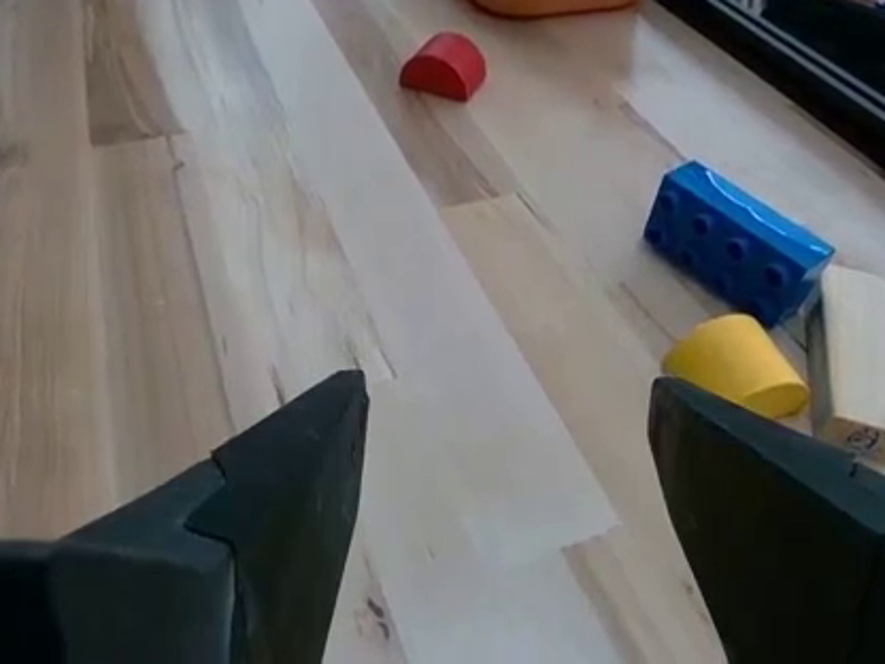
end effector to the blue block @ x=747, y=252 axial - 14.2 centimeters.
fingertips to the yellow block @ x=728, y=358 along approach axis - 10.3 centimeters.
the blue block @ x=747, y=252 L/R - Right.
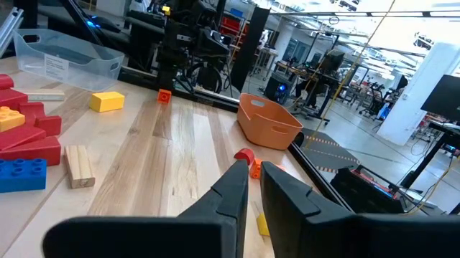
end effector to the blue block @ x=23, y=173 axial - 12.5 centimeters.
the blue block @ x=23, y=173 L/R - Left.
